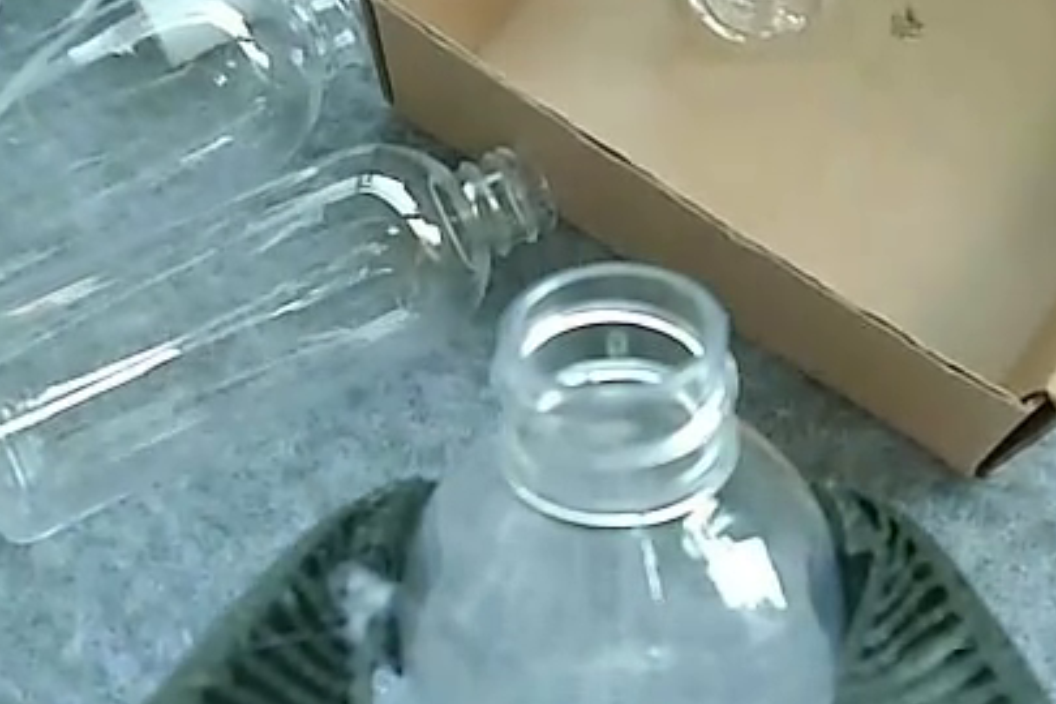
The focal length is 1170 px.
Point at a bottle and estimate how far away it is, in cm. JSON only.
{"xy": [621, 621], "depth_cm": 10.2}
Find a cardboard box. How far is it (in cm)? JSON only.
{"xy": [934, 199], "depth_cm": 25.6}
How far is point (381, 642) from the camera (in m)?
0.104
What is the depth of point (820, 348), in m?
0.220
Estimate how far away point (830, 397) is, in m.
0.234
